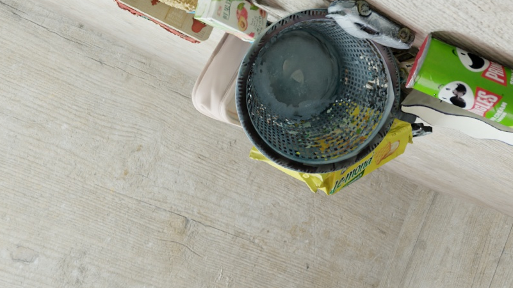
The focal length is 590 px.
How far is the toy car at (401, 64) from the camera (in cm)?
83.4
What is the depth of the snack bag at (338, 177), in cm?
95.7
